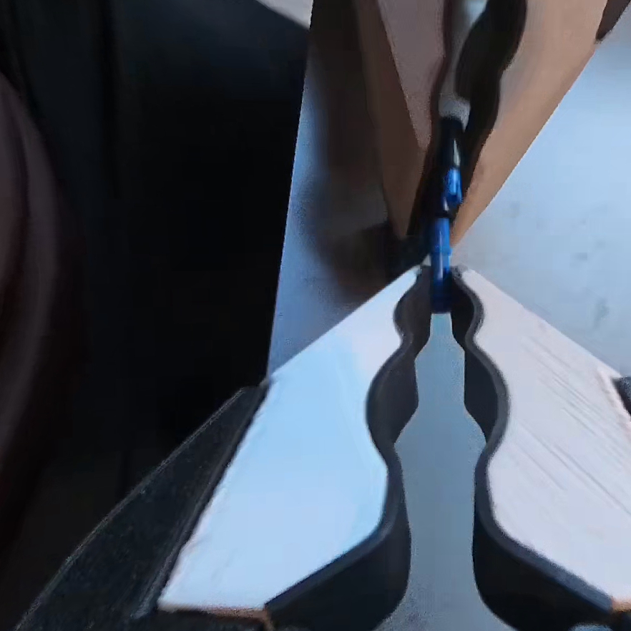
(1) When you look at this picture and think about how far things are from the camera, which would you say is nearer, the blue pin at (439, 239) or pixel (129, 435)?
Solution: the blue pin at (439, 239)
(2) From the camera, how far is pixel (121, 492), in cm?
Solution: 25.2cm
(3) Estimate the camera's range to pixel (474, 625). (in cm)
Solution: 13.9cm
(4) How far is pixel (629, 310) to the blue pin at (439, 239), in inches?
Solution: 3.4in
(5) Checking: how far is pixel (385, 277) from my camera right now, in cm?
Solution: 17.7cm
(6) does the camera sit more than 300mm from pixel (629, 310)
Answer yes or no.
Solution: no
